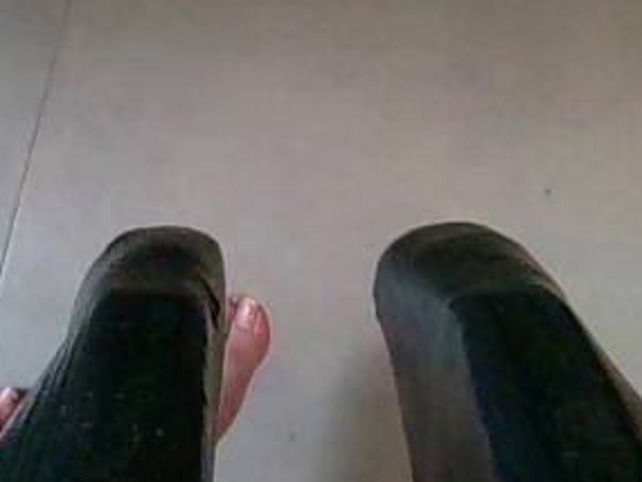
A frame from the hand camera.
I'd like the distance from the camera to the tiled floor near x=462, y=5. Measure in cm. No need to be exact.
Approximately 67 cm
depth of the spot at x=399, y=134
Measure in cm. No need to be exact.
Approximately 68 cm
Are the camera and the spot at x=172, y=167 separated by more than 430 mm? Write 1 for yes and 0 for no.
1
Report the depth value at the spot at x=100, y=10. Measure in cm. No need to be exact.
Approximately 71 cm
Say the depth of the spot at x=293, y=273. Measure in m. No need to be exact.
Approximately 0.68 m
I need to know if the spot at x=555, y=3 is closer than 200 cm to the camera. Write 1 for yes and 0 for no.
1
